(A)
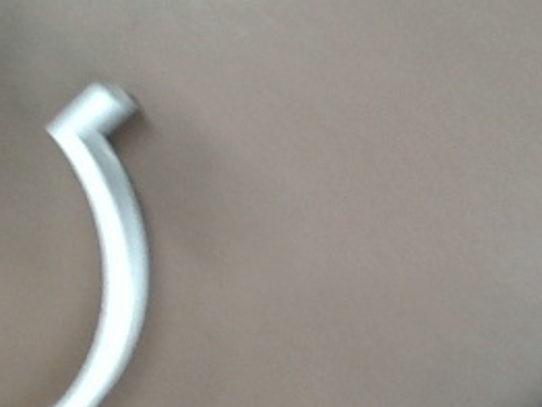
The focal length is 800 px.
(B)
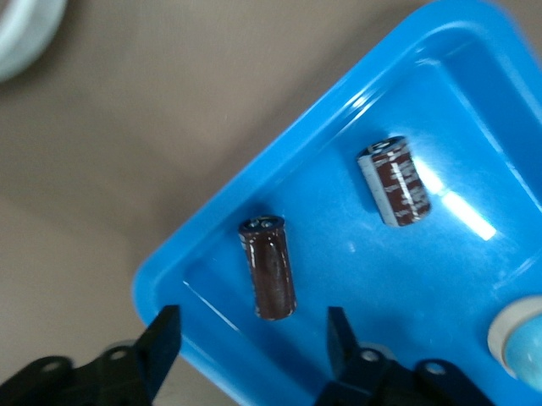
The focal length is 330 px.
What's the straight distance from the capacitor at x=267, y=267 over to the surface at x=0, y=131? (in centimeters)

18.9 cm

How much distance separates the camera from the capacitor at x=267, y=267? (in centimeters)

19.9 cm

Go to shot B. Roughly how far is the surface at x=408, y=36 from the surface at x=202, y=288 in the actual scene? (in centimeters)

19.9 cm

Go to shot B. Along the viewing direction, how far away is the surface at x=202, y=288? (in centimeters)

23.5 cm

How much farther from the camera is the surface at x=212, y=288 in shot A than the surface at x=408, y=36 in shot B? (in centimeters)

14.9 cm

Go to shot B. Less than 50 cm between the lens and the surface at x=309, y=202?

yes

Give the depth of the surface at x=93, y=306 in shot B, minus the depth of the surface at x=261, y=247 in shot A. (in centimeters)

-6.2 cm

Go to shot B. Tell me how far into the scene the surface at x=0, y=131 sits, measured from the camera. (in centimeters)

20.5 cm

